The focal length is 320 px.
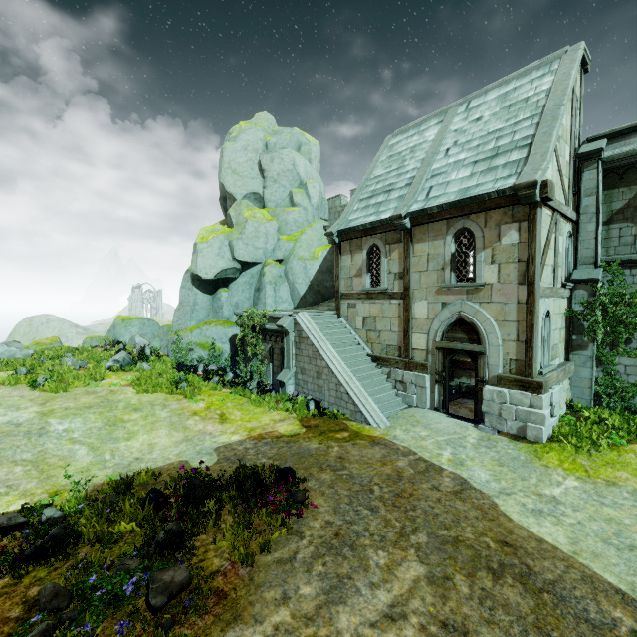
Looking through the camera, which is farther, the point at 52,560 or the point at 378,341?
the point at 378,341

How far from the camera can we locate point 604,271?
461 inches

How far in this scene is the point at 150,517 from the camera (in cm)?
617

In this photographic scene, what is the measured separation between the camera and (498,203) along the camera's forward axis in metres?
9.87

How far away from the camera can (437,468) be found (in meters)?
8.23

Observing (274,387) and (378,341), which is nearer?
(378,341)

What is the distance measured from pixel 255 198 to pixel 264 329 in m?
12.2

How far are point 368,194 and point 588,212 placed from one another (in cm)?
866

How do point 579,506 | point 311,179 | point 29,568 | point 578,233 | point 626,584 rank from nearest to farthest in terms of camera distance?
point 626,584 < point 29,568 < point 579,506 < point 578,233 < point 311,179

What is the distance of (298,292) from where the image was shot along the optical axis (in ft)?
65.5

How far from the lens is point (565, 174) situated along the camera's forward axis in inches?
447

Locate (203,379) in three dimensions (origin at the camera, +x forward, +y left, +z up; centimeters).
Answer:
(1614, 583, -310)

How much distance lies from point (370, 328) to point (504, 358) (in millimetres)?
5523

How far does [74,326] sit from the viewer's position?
5938 centimetres

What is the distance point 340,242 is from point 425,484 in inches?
436

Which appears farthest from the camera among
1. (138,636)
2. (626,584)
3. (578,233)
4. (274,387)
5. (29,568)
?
(274,387)

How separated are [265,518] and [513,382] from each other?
26.6ft

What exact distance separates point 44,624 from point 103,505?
289 cm

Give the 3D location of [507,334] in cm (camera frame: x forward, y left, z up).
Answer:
(1005, -595, -52)

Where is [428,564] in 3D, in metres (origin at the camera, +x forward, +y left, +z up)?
(5.26, -1.82, -4.07)

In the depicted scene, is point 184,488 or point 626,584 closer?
point 626,584

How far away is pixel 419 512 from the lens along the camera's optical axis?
6551mm

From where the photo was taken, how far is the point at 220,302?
21016 millimetres
